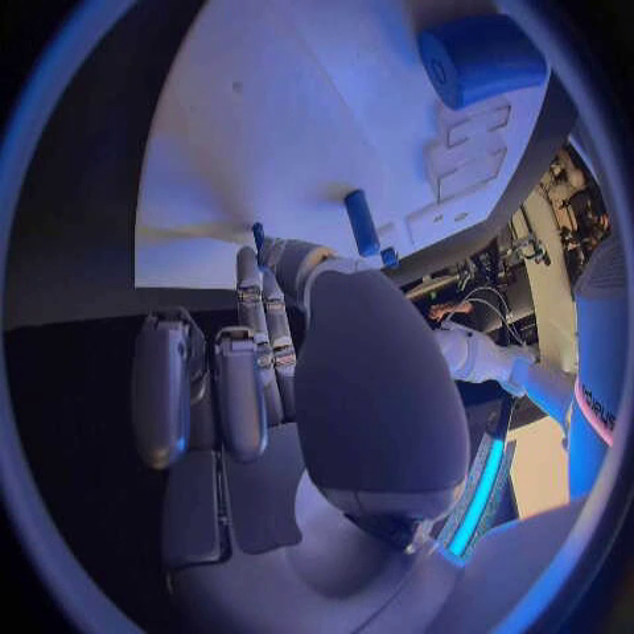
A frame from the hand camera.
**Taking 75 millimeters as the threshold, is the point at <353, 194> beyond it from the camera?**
Yes

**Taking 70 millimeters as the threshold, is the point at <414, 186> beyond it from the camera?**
Yes

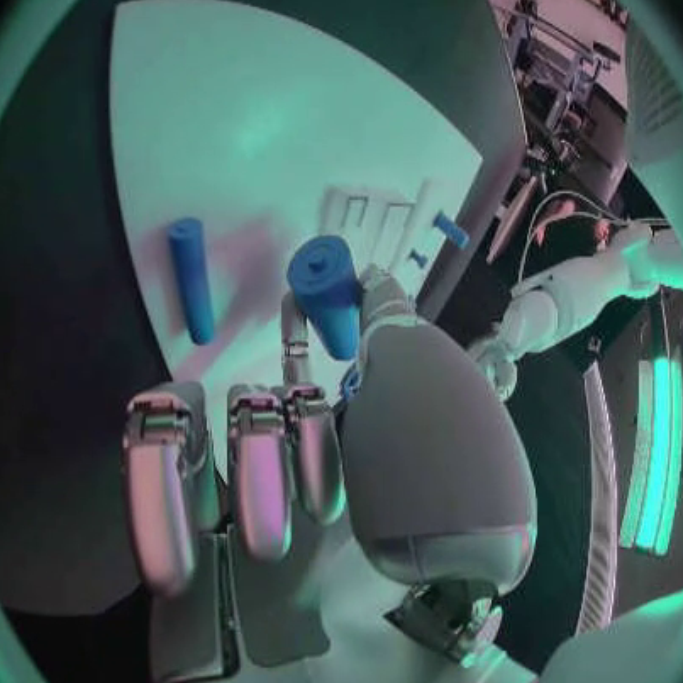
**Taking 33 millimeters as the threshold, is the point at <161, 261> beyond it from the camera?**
Yes

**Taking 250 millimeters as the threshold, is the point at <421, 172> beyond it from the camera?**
No

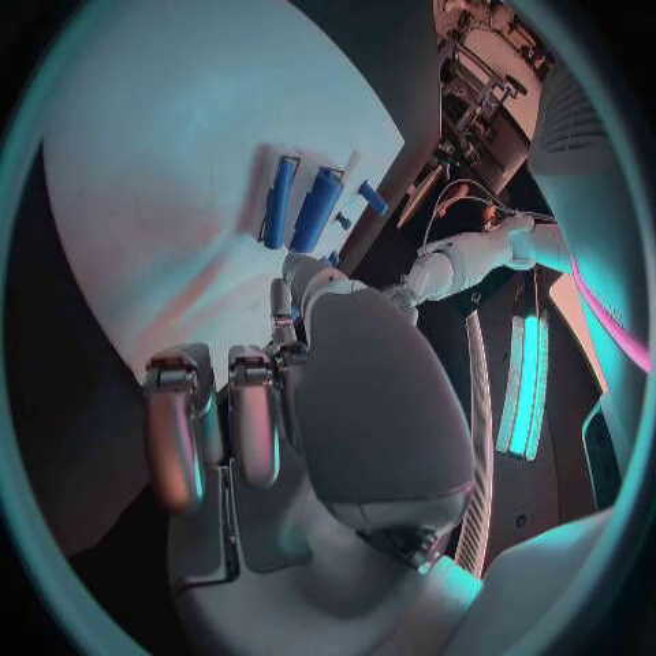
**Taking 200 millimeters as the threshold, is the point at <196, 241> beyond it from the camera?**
No

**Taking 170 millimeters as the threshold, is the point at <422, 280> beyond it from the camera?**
Yes

